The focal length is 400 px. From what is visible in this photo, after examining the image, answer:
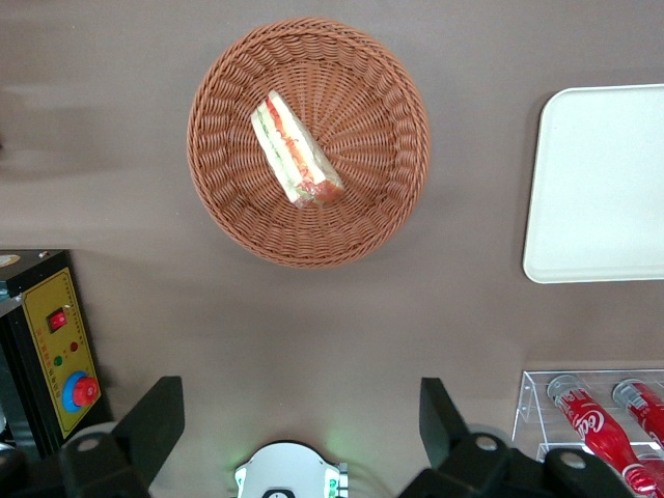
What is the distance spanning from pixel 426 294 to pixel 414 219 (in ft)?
0.391

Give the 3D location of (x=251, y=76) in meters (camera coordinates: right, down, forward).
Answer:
(-0.102, -0.218, 0.489)

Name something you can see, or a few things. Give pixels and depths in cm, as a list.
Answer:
- cream tray (602, 188): 54.5 cm
- black control box (52, 342): 55.2 cm
- round reddish-brown basket (218, 188): 51.9 cm
- sandwich (295, 150): 44.1 cm

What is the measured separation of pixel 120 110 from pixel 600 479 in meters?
0.602

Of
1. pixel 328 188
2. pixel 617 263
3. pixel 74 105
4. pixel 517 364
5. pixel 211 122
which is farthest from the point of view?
pixel 517 364

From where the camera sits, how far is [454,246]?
1.902 feet

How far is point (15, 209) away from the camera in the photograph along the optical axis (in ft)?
1.880

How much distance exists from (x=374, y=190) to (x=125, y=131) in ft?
1.119

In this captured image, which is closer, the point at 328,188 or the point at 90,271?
the point at 328,188

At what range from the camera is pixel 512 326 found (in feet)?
2.044

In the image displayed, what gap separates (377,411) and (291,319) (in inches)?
8.87

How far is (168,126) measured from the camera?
530 mm

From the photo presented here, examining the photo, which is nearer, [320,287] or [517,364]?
[320,287]

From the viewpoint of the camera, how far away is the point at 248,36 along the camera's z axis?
1.447 feet

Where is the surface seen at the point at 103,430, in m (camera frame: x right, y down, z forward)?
(-0.390, 0.296, 0.673)

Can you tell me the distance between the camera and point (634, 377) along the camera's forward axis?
0.647 metres

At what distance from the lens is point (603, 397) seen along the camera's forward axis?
0.658 m

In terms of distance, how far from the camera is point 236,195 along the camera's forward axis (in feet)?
1.771
